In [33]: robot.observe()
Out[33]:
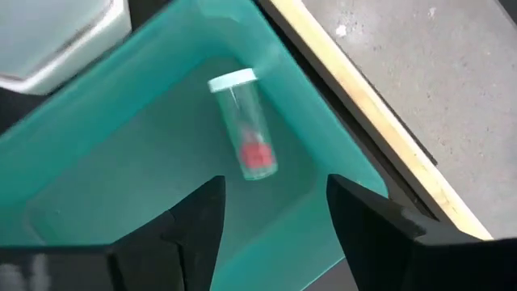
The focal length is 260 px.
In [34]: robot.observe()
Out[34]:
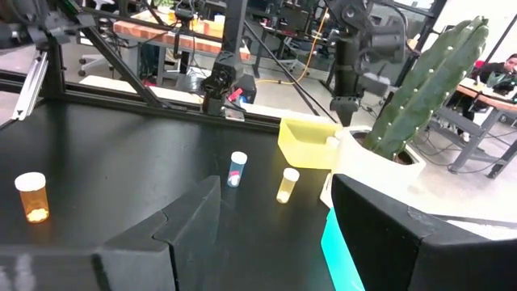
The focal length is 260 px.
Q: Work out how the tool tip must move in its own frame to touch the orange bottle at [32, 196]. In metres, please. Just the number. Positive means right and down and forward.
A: [-0.271, 0.108, 0.165]
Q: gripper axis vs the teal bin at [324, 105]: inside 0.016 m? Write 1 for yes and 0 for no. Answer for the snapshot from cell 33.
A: 0
